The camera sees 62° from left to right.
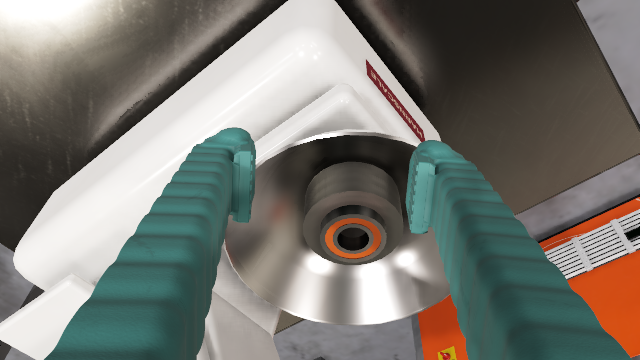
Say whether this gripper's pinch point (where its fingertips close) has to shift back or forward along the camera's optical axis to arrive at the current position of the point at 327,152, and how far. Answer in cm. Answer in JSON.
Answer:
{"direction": "forward", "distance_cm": 11.3}

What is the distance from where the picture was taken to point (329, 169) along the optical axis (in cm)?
43.1

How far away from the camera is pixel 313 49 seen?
433 mm

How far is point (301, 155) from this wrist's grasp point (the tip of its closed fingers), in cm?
10.9

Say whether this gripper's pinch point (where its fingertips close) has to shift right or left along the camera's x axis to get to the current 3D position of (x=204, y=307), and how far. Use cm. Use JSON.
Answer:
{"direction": "left", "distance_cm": 3.9}

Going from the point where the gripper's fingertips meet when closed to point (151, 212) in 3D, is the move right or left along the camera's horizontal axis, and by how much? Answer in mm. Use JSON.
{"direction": "left", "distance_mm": 61}

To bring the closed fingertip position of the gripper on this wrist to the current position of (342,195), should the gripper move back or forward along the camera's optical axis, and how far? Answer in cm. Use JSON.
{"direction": "forward", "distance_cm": 10.1}

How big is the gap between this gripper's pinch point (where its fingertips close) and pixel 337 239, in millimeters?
126

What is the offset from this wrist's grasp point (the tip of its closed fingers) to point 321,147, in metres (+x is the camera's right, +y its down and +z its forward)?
(-0.005, -0.023, 0.102)

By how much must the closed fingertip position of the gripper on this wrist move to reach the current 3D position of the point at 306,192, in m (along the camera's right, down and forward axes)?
(-0.018, 0.012, 0.146)

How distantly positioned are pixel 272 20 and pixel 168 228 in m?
0.388

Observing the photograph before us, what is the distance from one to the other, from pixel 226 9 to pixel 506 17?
0.308 meters

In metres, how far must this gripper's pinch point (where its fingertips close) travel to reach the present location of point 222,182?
0.094

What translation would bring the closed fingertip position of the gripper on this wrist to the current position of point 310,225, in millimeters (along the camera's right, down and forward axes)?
(-14, 37, 120)

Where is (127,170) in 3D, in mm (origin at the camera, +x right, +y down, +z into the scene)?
(-187, -9, 519)

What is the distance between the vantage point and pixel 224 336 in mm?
387

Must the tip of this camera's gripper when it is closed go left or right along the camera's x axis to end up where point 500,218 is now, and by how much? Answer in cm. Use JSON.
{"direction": "right", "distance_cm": 5.7}

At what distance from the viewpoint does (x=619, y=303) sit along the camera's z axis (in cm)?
174.4

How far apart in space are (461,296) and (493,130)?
542 millimetres

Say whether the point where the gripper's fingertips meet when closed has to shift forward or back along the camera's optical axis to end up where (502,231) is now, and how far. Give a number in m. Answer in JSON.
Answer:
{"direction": "back", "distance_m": 0.127}
